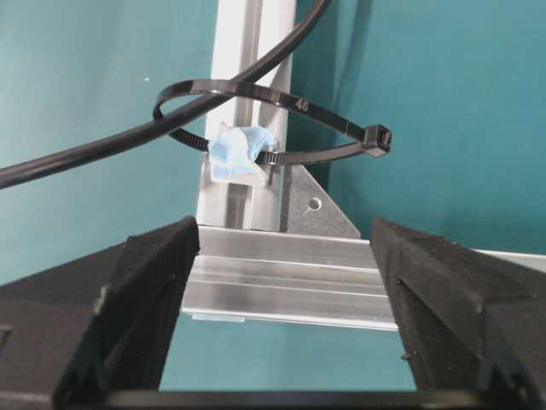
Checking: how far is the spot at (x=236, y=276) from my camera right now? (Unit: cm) ~18.9 centimetres.
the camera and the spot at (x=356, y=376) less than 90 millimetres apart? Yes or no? No.
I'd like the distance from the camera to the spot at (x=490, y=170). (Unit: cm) ~23.2 centimetres.
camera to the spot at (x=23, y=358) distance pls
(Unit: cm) ~6.8 centimetres.
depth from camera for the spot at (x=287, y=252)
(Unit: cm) ~19.1 centimetres.
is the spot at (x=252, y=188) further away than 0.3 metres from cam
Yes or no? No.
